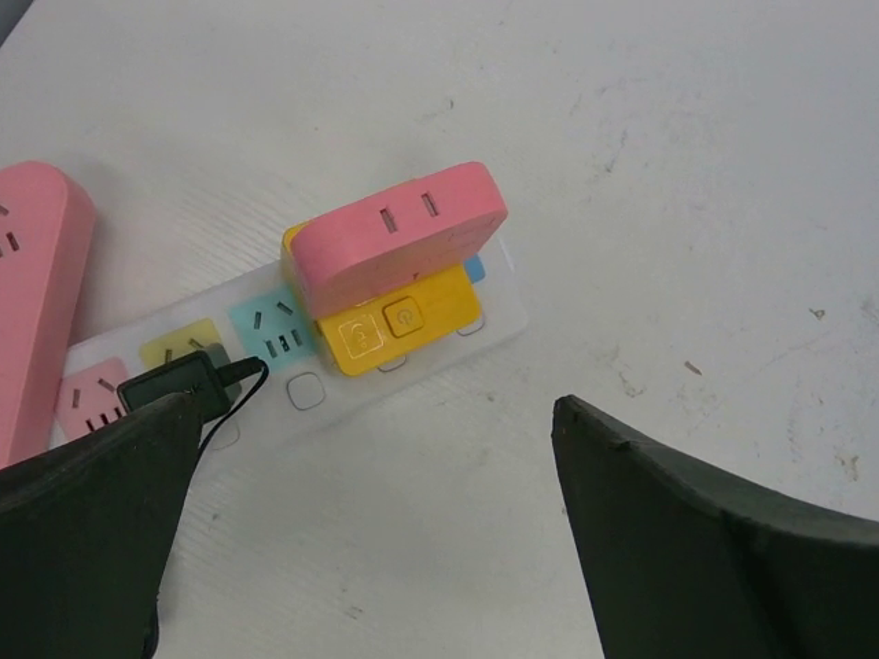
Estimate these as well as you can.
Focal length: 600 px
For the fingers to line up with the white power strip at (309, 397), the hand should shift 34 mm left.
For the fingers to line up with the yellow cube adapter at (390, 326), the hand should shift 3 mm right.
